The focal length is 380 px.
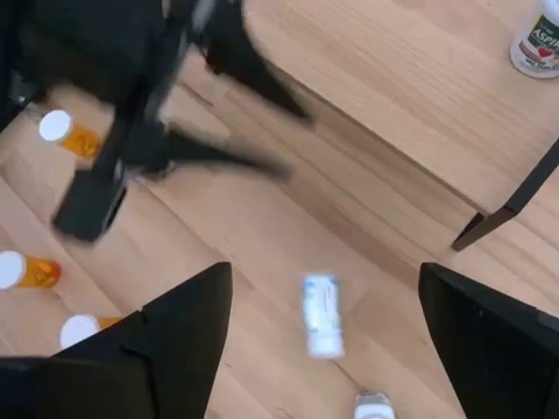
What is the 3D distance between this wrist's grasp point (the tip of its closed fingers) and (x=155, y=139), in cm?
12.1

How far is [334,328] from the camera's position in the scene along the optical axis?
382 millimetres

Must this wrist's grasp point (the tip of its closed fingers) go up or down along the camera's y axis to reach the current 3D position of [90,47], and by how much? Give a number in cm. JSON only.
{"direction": "up", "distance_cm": 8.9}

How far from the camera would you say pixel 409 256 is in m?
0.432

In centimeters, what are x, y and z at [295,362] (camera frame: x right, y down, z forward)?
(1.8, 17.4, 42.8)

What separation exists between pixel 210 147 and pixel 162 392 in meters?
0.152

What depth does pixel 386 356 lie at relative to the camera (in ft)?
1.348

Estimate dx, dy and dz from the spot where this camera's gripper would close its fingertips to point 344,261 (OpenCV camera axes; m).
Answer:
(0.062, 0.042, 0.338)

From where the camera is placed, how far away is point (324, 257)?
0.452m

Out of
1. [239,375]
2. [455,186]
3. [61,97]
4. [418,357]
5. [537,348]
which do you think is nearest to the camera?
[537,348]

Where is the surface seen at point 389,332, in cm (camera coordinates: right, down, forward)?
(12.3, 13.7, 41.6)

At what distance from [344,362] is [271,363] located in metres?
0.082

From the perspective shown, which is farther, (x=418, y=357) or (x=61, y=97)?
(x=61, y=97)

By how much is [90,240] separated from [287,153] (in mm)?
345

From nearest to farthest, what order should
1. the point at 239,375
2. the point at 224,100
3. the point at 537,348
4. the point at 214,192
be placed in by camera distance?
the point at 537,348
the point at 239,375
the point at 214,192
the point at 224,100

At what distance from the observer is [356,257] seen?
0.444m

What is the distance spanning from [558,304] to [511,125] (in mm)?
219

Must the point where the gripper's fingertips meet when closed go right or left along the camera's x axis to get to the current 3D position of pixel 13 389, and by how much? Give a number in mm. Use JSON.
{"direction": "left", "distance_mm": 40}

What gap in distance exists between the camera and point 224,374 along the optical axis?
44.1 centimetres

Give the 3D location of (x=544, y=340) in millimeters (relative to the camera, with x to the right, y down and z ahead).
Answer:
(44, 22, 61)

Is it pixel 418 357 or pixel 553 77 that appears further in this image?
pixel 418 357

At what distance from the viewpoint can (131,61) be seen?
0.170 metres

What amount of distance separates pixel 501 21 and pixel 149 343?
389 millimetres

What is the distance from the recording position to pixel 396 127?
0.321 m

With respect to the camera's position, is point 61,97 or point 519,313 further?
point 61,97

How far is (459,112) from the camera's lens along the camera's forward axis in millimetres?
313

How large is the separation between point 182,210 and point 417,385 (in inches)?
13.83
